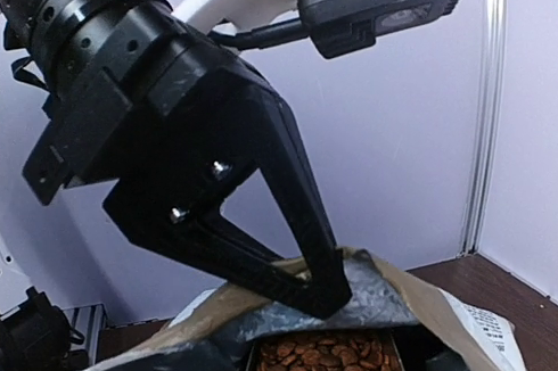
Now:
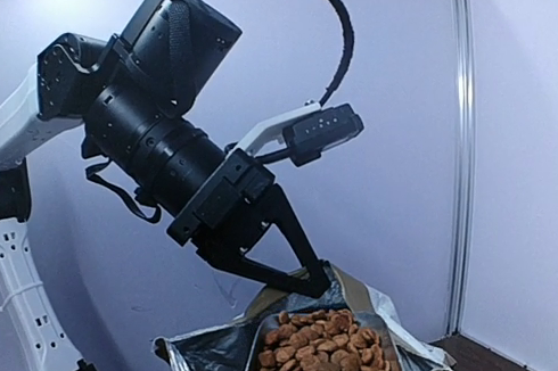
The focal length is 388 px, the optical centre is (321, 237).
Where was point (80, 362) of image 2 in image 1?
[29, 291]
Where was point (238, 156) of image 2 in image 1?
moved
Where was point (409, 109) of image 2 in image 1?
out of view
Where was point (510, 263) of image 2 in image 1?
[540, 178]
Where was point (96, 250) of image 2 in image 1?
hidden
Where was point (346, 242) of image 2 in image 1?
[354, 141]
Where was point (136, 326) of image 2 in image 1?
[111, 239]
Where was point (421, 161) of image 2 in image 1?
[443, 54]
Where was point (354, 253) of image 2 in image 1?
[363, 153]
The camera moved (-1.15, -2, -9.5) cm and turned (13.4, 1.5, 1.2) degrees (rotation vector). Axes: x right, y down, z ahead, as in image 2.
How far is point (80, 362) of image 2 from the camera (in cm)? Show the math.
Same point in image 1: (29, 291)
Lens distortion: too large to triangulate
Estimated depth ~ 36.1 cm
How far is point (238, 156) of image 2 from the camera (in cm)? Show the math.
Same point in image 1: it moved, so can't triangulate
Estimated depth ~ 20.9 cm
